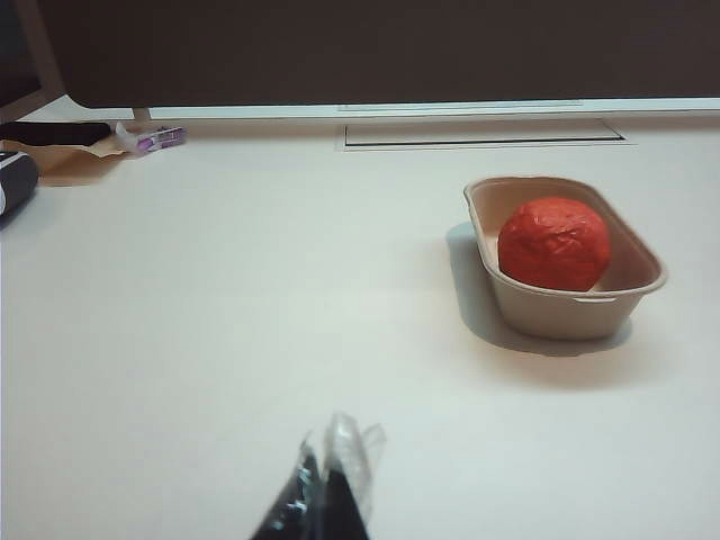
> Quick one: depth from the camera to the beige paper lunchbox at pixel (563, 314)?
about 32 centimetres
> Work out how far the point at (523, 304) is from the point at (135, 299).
about 29 centimetres
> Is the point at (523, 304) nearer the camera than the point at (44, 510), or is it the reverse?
the point at (44, 510)
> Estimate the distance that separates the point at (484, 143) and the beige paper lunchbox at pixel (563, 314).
about 43 centimetres
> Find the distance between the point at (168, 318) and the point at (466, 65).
about 59 centimetres
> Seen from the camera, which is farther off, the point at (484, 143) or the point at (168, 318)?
the point at (484, 143)
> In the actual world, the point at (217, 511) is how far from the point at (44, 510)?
about 8 centimetres
